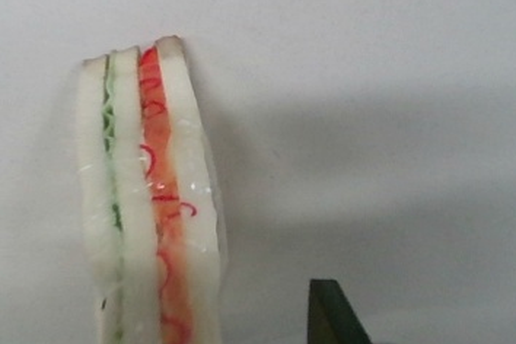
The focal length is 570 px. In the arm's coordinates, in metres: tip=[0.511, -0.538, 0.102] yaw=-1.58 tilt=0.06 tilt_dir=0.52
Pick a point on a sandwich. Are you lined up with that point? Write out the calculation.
Sandwich: at (153, 238)
Where the gripper would land: (158, 243)
Offset right in the image ~ -0.002 m
Offset up in the image ~ 0.002 m
Image right, in the arm's axes = (cos(yaw), sin(yaw)) = (cos(-1.58), sin(-1.58)) = (-0.009, -1.000)
Image up, in the arm's axes = (-sin(yaw), cos(yaw)) = (1.000, -0.009)
Move = offset right * image right + offset up * image up = -0.002 * (-0.009, -1.000) + 0.002 * (1.000, -0.009) = (0.002, 0.002) m
Goal = tip + move = (0.511, -0.538) + (0.002, 0.002) = (0.513, -0.536) m
Length of the move = sqrt(0.002**2 + 0.002**2) = 0.003 m
Lined up (within 0.02 m)? 0.003 < 0.02, so yes
